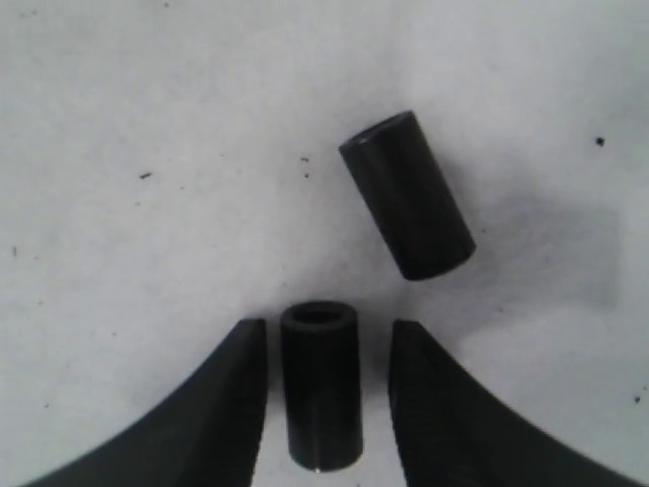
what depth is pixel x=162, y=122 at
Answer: 4.5 inches
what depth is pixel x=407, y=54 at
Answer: 4.6 inches
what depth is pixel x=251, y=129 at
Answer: 4.6 inches
